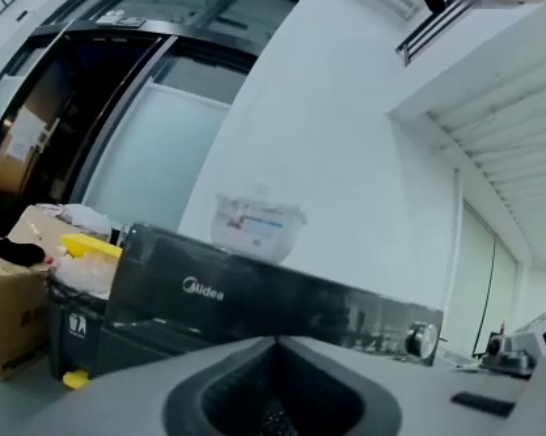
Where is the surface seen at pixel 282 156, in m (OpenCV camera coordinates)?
(0.057, -0.389, 1.230)

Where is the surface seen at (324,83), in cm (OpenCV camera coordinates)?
(40.2, -108.6, 141.8)

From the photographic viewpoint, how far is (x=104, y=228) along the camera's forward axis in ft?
3.242

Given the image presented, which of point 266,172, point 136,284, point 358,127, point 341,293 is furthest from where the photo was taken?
point 358,127

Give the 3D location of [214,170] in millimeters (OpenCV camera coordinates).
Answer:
(-337, -275, 1107)

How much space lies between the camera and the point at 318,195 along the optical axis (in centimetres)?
124.4

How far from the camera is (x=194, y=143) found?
1455 mm

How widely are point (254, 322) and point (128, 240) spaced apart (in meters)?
0.171

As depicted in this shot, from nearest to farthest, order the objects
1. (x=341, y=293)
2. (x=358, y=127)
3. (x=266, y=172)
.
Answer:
(x=341, y=293)
(x=266, y=172)
(x=358, y=127)

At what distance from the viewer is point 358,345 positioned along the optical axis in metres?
0.230

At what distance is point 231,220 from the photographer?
315 mm

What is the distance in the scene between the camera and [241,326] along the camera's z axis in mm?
200

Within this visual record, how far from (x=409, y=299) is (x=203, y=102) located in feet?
7.713

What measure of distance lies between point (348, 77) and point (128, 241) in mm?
1991

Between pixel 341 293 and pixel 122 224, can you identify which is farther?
pixel 122 224

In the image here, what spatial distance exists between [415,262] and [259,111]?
164.1 centimetres

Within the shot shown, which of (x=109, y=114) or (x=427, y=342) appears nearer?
(x=427, y=342)

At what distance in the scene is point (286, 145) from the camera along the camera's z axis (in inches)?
49.11

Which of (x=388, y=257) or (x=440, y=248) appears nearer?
(x=388, y=257)

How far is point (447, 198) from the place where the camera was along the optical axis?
64.55 inches

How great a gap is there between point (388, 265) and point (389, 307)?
1255mm

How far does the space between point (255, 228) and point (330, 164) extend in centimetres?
115.3

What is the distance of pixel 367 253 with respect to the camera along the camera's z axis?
126.9 cm
